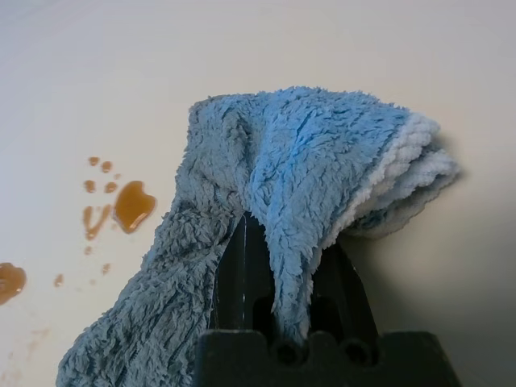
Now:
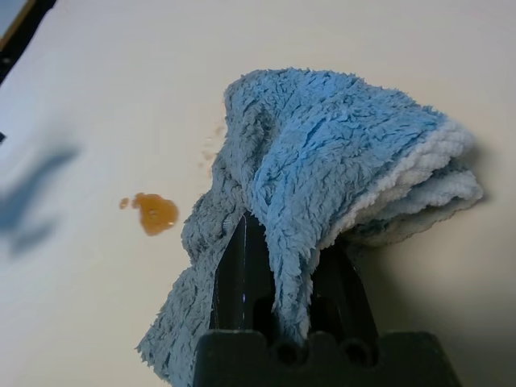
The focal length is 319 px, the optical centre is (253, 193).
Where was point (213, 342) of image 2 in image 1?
on the gripper
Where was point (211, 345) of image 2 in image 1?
on the gripper
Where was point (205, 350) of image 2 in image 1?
on the gripper
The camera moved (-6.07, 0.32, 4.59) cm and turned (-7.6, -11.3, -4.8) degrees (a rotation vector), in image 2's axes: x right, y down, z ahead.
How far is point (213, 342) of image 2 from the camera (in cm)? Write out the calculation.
In image 1: it moves with the camera, so can't triangulate
Estimated depth ~ 5.9 cm
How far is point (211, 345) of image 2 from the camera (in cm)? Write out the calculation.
In image 1: it moves with the camera, so can't triangulate
Estimated depth ~ 5.8 cm
